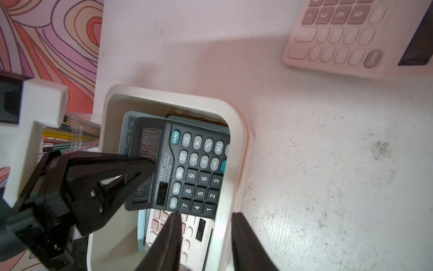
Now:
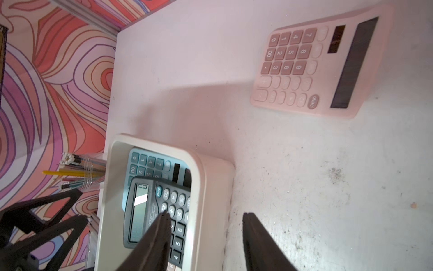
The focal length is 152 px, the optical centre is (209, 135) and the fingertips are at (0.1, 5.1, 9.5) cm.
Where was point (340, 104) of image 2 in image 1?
[413, 60]
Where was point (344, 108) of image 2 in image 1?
[420, 65]
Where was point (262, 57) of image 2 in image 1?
[305, 3]
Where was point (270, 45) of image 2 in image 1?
out of view
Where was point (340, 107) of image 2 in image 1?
[413, 64]
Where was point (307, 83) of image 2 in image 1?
[368, 35]
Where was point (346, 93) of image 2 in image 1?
[424, 46]
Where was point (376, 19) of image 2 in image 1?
out of view
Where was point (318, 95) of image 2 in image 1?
[382, 50]
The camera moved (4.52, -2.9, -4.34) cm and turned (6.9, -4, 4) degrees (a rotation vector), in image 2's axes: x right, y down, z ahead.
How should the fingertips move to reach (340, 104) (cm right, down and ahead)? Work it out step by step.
Match in image 1: (413, 60)
Lens distortion: small
Without the rotation = (413, 60) rotated by (-6.9, 4, -4) degrees = (426, 61)
Shift in x = 426 - 340 = 86 px
Pixels from centre = 426 - 209 = 217 px
Depth = (focal length × move right - pixels from centre × move ahead) / shift = (152 × 4.52 - 217 × (-4.34)) / 86 = (687.04 - (-941.78)) / 86 = 1628.82 / 86 = 18.9 cm
Right of the camera ≈ 16.4 cm
Down from the camera ≈ -3.6 cm
Offset = (right, down, depth) - fingertips = (16.4, -3.6, 18.9) - (0.1, 5.1, 9.5) = (16.3, -8.7, 9.4) cm
Between the fingers? no
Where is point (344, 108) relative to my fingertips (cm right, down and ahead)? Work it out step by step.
Match in image 1: (420, 65)
Lens distortion: small
Without the rotation = (420, 65) rotated by (-6.9, 4, -4) degrees = (436, 65)
Shift in x = 436 - 344 = 92 px
Pixels from centre = 436 - 209 = 227 px
Depth = (focal length × move right - pixels from centre × move ahead) / shift = (152 × 4.52 - 227 × (-4.34)) / 92 = (687.04 - (-985.18)) / 92 = 1672.22 / 92 = 18.2 cm
Right of the camera ≈ 16.3 cm
Down from the camera ≈ -3.0 cm
Offset = (right, down, depth) - fingertips = (16.3, -3.0, 18.2) - (0.1, 5.1, 9.5) = (16.2, -8.1, 8.7) cm
Between the fingers? no
